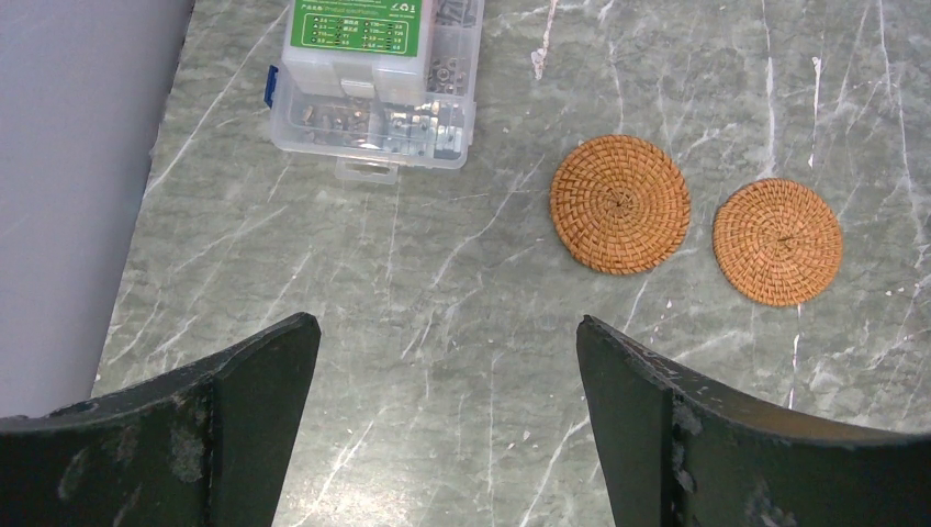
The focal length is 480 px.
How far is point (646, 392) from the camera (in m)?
0.093
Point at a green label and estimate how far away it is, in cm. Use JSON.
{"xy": [373, 26], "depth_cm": 28.1}
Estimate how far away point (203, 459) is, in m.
0.084
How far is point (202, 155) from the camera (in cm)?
35.7
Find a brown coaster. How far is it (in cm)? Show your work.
Position in the image: (618, 192)
Endpoints: (550, 204), (688, 204)
Span in the image = 688 - 550 = 138 px
True span ≈ 10.7 cm
Distance = focal length × true span / span in the image = 480 × 10.7 / 138 = 37.2 cm
